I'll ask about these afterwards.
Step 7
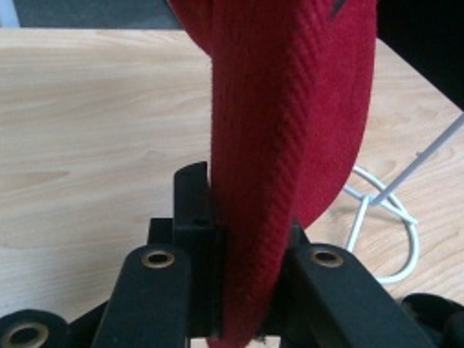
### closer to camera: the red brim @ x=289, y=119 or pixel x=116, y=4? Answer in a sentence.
The red brim @ x=289, y=119 is the nearer one.

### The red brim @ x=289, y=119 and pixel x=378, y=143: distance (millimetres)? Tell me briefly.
Estimated: 436mm.

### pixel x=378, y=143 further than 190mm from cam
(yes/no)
yes

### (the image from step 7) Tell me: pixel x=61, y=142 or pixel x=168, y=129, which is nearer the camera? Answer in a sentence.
Pixel x=61, y=142 is nearer the lens.

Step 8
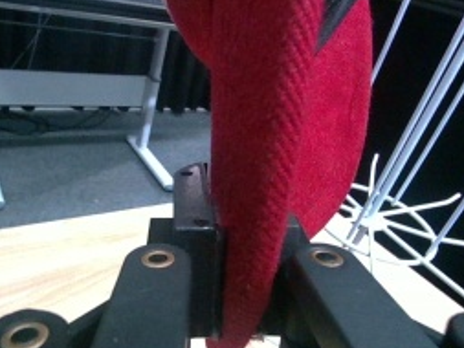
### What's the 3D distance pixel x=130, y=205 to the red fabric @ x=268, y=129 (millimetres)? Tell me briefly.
Close to 1571mm.

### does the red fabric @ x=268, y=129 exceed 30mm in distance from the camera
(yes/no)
yes

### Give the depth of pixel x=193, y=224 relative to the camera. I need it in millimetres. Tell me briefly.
Looks like 82mm.

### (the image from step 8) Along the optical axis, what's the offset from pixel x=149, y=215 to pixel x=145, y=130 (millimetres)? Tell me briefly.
1323mm more distance.

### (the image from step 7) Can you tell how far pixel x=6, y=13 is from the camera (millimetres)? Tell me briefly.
1292mm.

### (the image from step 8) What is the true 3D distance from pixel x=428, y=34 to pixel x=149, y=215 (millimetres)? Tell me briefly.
Best guess: 968mm.

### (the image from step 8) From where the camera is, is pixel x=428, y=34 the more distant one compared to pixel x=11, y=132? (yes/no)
no

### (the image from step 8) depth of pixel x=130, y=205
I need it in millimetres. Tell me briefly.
Roughly 1578mm from the viewpoint.

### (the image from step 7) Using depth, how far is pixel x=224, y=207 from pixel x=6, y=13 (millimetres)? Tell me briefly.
1542mm or so.

